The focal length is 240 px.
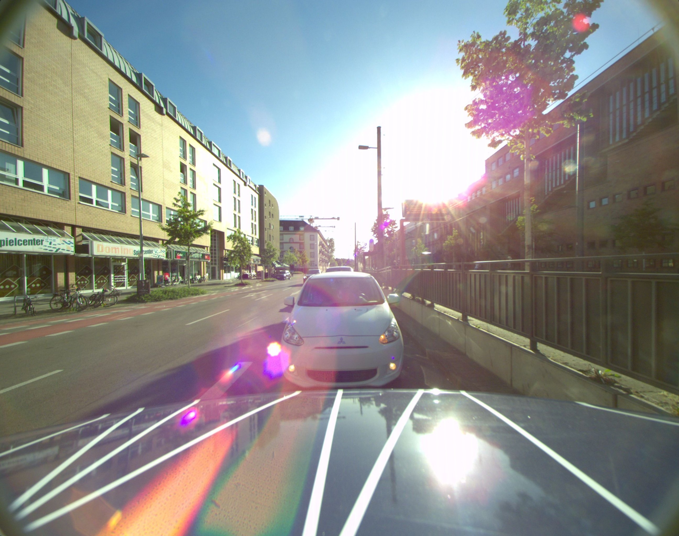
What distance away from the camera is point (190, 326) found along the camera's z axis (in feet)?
24.8

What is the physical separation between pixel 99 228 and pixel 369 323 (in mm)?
22842

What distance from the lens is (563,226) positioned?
1142 inches

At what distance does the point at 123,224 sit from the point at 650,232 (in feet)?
136

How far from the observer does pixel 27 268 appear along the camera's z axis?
1382 cm

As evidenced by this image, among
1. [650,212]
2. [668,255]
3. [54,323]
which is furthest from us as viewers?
[668,255]

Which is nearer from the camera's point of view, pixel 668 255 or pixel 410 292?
pixel 410 292

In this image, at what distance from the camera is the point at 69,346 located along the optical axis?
5840 millimetres

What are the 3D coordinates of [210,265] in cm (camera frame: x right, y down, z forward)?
(-1869, -70, 3412)

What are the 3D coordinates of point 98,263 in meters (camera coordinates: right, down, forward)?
(-18.30, -0.53, 18.04)

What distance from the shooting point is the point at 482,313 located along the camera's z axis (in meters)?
3.37

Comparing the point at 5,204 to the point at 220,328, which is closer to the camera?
the point at 220,328

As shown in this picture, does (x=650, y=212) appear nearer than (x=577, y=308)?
No

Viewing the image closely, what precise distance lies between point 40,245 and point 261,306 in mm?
13610

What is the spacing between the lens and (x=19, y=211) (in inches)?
507

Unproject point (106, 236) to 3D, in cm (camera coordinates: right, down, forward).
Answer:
(-1762, -254, 1795)

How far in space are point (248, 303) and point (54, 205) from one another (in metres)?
13.9

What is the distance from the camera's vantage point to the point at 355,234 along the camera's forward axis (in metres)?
44.0

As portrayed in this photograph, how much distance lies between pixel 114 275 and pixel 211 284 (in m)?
9.77

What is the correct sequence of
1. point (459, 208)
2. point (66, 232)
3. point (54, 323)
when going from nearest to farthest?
point (54, 323) → point (66, 232) → point (459, 208)

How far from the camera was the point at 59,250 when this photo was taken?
1428 centimetres

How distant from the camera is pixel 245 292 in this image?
19.5 m

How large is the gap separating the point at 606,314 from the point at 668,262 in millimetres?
31736
